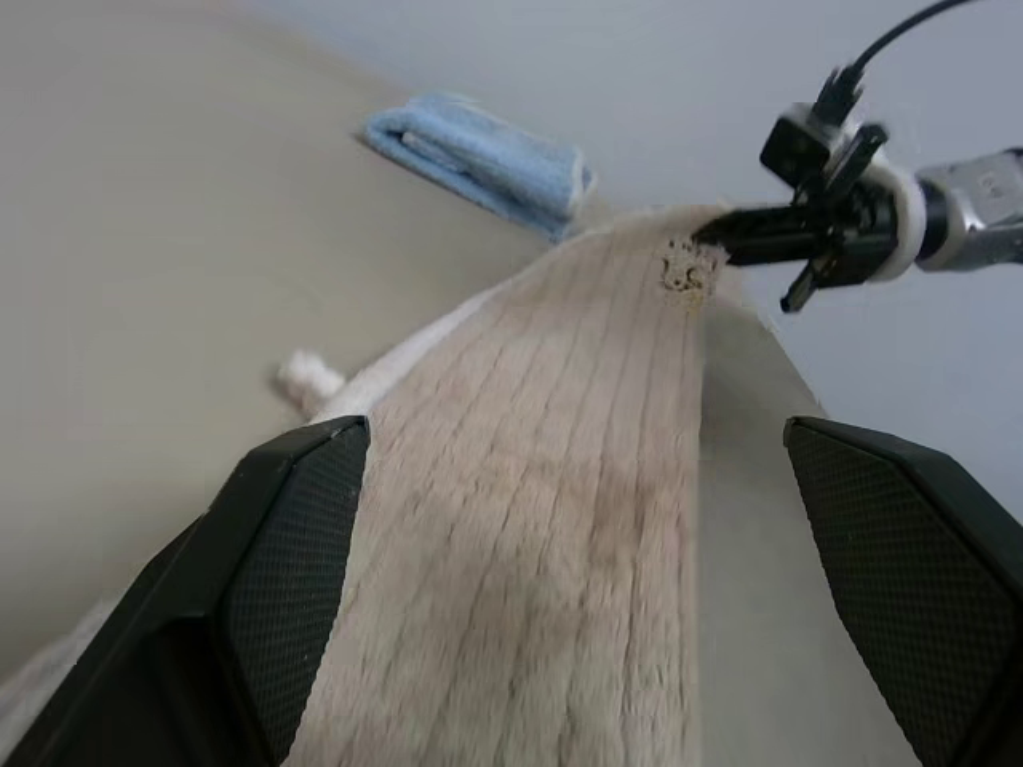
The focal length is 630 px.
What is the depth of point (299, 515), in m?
0.07
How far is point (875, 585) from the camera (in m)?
0.08
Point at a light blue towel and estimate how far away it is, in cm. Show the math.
Location: (523, 176)
Opposite edges: (390, 110), (582, 203)
Size in the image = √((582 − 390)² + (203 − 110)²) = 213 px
Real size ≈ 15.8 cm
Depth = focal length × real size ÷ size in the image = 630 × 15.8 ÷ 213 = 46.7 cm
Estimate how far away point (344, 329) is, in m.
0.25
